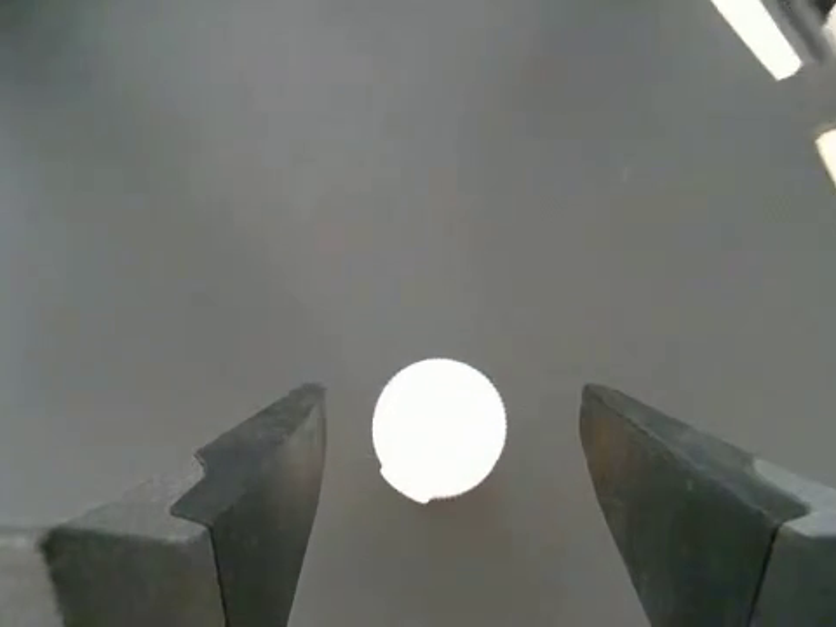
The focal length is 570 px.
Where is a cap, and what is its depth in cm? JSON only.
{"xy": [438, 427], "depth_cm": 11.5}
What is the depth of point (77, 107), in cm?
22.8
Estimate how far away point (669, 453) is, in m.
0.076
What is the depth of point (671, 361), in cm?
17.8
